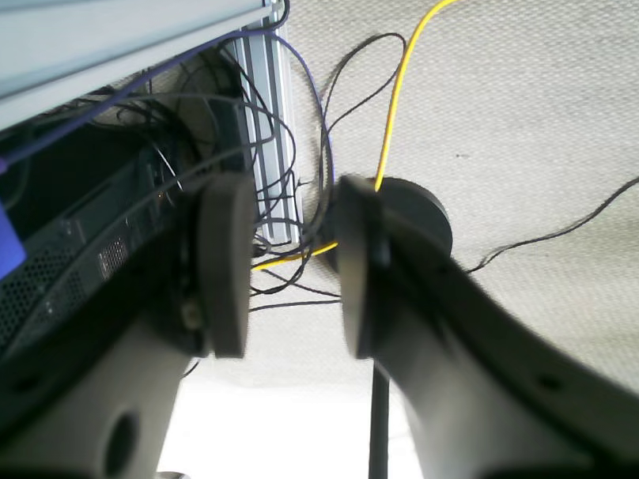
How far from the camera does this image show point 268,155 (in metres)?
0.584

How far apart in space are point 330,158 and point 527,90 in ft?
0.817

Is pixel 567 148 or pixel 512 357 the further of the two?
pixel 567 148

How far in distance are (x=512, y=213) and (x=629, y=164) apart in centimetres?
14.1

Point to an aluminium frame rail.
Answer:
(22, 16)

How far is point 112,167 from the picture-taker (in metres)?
0.453

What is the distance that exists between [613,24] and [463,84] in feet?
0.511

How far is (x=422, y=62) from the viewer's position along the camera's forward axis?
51.8 cm

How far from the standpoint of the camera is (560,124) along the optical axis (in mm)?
535

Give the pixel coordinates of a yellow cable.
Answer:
[410,47]

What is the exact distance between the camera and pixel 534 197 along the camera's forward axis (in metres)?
0.589

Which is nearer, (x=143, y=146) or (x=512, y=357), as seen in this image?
(x=512, y=357)

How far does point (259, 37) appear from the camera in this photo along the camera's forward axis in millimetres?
510

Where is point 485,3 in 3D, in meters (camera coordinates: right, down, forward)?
(0.181, -0.259, 0.479)

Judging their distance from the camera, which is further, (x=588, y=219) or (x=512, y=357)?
(x=588, y=219)

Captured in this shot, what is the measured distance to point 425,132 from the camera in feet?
1.844

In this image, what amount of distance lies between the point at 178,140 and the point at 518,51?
43.0cm

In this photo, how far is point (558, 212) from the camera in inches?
23.48

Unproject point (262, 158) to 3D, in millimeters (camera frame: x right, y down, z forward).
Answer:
(-79, -111, 587)
